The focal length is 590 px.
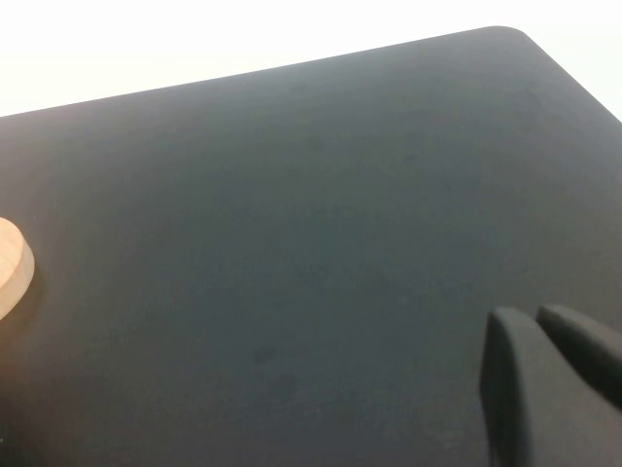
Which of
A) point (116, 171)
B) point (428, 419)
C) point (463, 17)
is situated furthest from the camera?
point (463, 17)

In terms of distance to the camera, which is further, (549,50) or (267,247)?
(549,50)

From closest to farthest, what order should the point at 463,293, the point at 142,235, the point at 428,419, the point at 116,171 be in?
the point at 428,419 < the point at 463,293 < the point at 142,235 < the point at 116,171

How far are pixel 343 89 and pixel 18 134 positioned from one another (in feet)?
0.966

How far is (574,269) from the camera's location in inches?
12.93

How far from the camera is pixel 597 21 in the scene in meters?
0.596

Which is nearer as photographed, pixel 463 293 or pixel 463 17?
pixel 463 293

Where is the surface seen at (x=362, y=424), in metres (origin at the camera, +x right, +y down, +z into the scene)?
(0.026, 0.082, 0.261)

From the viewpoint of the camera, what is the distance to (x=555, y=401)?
2.92 inches

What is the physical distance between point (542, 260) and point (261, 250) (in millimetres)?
164

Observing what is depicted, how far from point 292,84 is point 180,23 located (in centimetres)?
12.3

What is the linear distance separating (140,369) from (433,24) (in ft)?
1.533

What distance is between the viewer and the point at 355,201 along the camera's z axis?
1.294 ft

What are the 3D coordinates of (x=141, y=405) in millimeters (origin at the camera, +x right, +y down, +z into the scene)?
(-76, 77, 277)

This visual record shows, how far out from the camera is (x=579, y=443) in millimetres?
61

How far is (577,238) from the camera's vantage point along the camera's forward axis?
0.350m

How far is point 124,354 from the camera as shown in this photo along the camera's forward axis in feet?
0.996

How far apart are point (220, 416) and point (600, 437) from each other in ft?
0.743

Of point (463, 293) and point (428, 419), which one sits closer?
point (428, 419)

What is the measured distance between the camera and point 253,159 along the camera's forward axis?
0.451 m

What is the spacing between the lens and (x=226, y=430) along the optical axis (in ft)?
0.866

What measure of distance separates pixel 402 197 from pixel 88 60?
0.359m

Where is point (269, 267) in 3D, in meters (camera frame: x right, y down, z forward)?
(-0.020, 0.016, 0.351)
